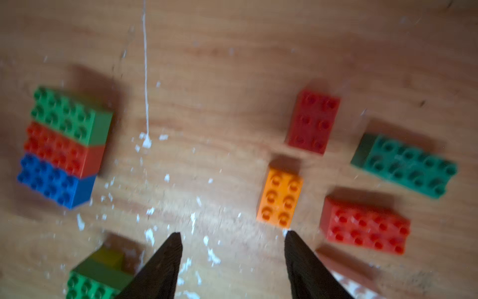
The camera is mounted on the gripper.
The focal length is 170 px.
> What's the spacing between the jaw tips and the blue brick at (60, 187)? [cm] Answer in JSON.
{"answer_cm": 18.3}
> What's the spacing between the jaw tips and the orange brick at (282, 187)? [cm] Answer in JSON.
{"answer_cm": 7.6}
> What's the spacing between the jaw tips and the green brick at (392, 160)? [cm] Answer in JSON.
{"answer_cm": 14.5}
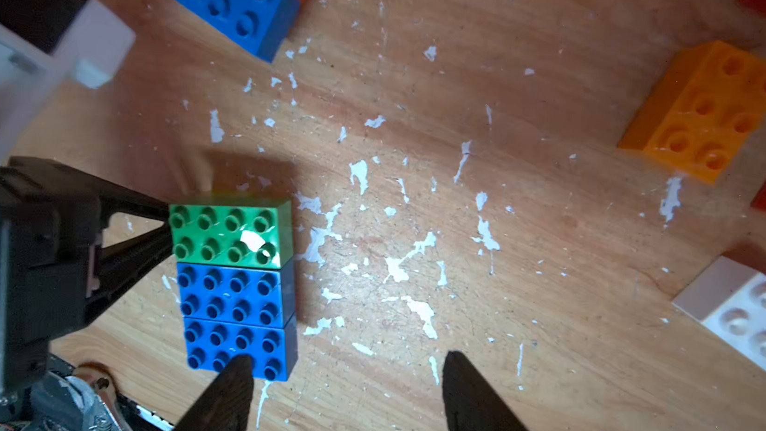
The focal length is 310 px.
> What's the spacing between the jaw tips and the green brick at (226, 231)? [cm] Answer in JSON.
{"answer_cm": 10.1}
> What's the spacing between the jaw tips and the orange brick at (718, 90)? [cm] Answer in JSON.
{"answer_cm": 18.3}
